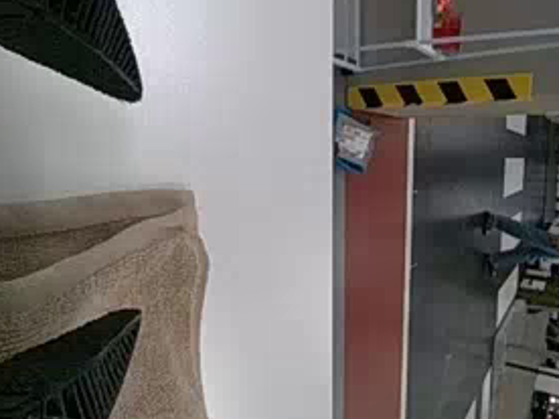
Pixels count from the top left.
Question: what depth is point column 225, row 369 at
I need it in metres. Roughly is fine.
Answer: 0.31

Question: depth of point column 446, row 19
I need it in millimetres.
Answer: 1570

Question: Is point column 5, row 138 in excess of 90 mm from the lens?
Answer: Yes.

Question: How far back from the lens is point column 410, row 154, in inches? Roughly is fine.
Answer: 112

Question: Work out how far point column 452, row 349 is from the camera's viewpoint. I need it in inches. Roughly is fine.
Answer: 160

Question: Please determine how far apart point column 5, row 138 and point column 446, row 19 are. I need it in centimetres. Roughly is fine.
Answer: 170

